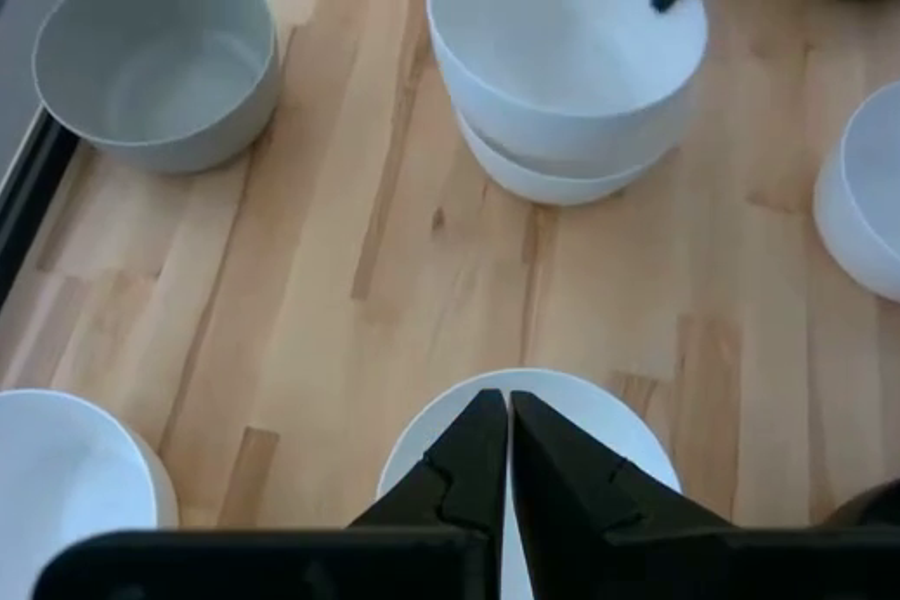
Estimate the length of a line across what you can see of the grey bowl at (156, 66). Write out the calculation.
Real size ≈ 15.4 cm
Edges: (37, 85), (280, 85)
Apparent size = 280 - 37 = 243 px
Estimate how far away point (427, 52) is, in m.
0.442
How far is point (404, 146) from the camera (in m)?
0.416
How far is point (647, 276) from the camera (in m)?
0.385
